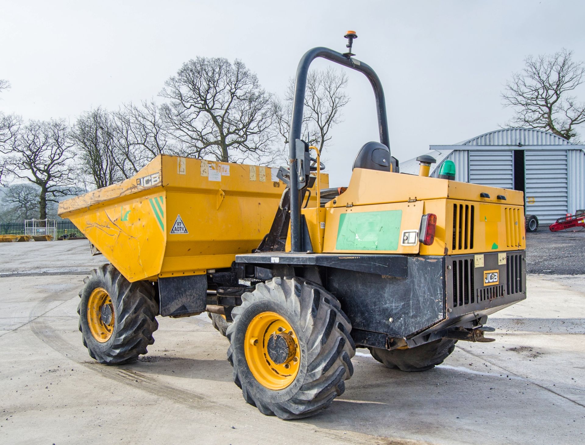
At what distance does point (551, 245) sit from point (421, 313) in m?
15.2

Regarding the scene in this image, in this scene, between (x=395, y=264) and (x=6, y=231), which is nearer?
(x=395, y=264)

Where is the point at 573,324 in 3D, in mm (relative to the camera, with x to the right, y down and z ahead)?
(4225, 1534, 7203)

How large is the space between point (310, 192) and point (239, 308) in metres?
1.21

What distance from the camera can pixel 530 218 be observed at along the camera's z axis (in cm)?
2247

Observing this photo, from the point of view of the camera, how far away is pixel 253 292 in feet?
13.4

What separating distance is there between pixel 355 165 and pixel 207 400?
249 centimetres

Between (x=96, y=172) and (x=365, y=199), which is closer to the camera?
(x=365, y=199)

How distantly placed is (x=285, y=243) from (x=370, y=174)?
1.34m

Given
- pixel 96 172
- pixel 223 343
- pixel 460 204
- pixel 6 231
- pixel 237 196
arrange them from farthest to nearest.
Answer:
pixel 6 231, pixel 96 172, pixel 223 343, pixel 237 196, pixel 460 204

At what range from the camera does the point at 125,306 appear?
539 cm

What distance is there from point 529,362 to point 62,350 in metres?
5.78

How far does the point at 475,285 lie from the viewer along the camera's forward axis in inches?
141

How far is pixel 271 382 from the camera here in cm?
399

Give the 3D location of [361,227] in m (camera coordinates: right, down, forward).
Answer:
(0.55, 0.04, 3.80)

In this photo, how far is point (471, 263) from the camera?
3561 mm

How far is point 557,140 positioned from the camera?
2452 centimetres

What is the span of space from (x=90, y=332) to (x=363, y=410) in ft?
11.8

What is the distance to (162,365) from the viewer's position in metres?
5.62

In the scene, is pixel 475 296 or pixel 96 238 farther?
pixel 96 238

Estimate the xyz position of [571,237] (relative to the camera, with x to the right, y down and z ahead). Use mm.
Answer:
(11026, 577, 18922)

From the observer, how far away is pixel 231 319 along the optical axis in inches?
211

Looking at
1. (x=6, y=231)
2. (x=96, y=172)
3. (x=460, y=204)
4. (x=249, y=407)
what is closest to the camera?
(x=460, y=204)
